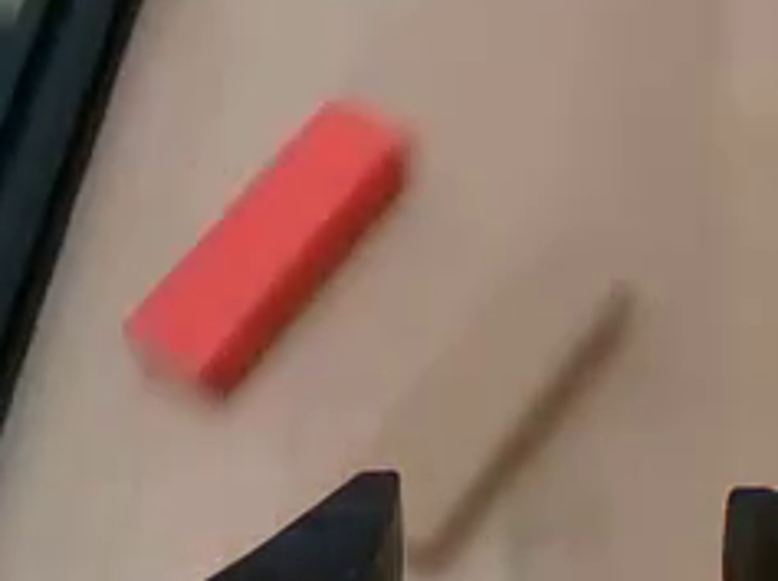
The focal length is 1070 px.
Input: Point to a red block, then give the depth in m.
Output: (267,244), 0.236 m
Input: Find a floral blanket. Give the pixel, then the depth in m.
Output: Not in this picture.
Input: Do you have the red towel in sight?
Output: Nope.
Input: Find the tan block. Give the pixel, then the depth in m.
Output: (520,418), 0.231 m
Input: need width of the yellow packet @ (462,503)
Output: Not found.
